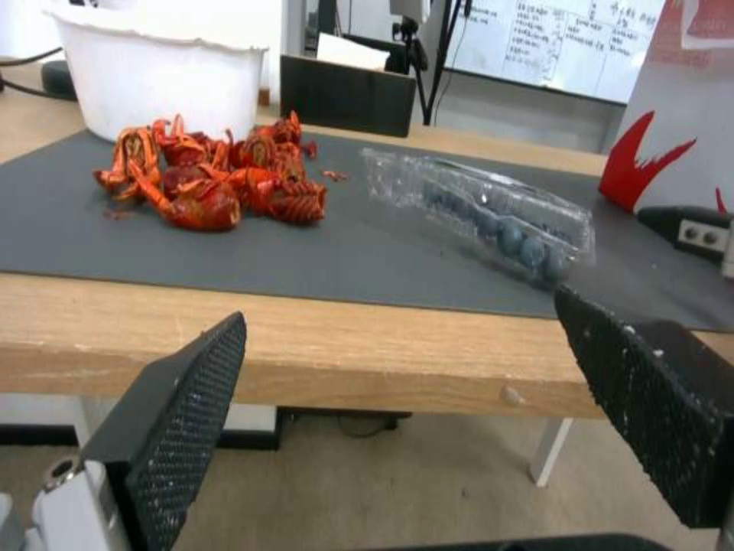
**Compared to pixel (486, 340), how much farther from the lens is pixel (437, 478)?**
It's 881 mm deeper.

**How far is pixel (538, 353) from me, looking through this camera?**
222 mm.

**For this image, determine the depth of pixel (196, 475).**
87 mm or so.

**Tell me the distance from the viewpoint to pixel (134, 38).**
Close to 347 mm.

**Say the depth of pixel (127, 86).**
About 369 mm.

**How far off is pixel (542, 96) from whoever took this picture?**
It's about 2918 mm away.

